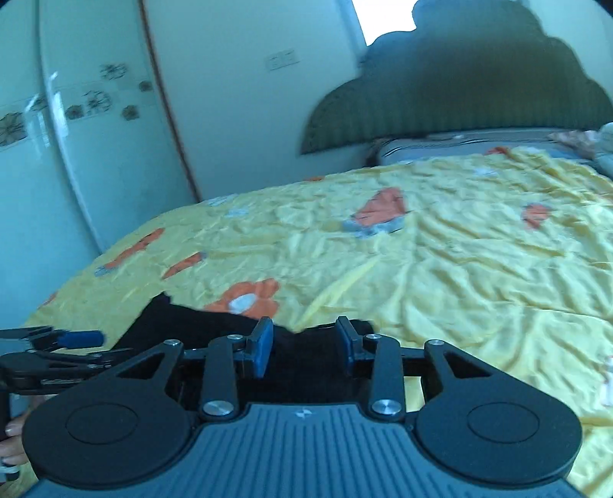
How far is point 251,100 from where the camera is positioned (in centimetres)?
137.8

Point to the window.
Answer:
[379, 17]

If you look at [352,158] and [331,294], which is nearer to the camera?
[331,294]

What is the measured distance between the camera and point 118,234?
1.113 metres

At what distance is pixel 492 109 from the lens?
3.560 feet

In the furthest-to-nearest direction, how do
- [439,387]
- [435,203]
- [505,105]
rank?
[505,105] > [435,203] > [439,387]

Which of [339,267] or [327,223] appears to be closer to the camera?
[339,267]

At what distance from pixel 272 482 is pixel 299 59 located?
1582mm

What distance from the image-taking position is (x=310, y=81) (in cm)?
127.4

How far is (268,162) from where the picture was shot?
1539 mm

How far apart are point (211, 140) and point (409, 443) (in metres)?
1.746

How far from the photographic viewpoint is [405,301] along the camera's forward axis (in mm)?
259

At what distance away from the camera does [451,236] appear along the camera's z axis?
0.335 meters

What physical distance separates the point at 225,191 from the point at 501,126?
1.633 m

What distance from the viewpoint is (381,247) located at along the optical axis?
1.171 feet

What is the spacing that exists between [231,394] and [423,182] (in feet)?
1.893

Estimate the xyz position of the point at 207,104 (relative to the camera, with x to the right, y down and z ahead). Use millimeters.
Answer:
(-547, -875, 1425)

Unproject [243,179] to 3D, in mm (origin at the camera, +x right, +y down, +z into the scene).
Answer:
(-348, -447, 1624)
